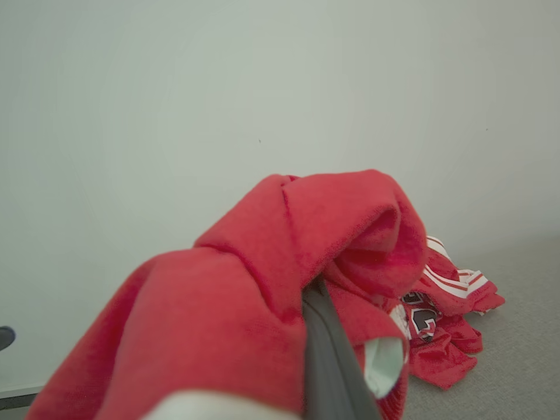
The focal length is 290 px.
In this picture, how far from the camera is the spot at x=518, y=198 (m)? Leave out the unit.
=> 0.727
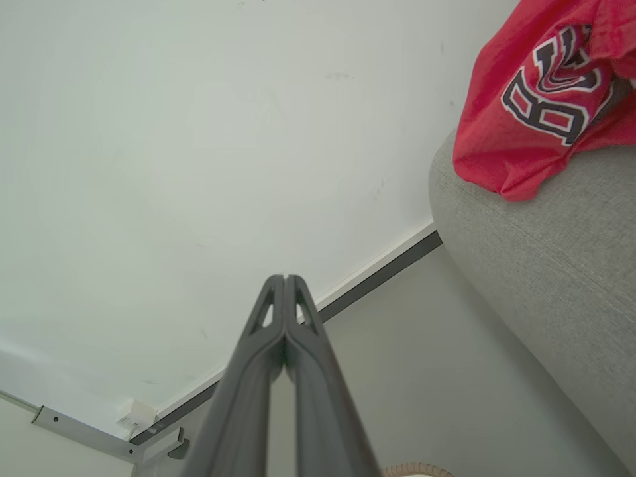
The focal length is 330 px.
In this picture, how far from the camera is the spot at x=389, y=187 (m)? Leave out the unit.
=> 0.687
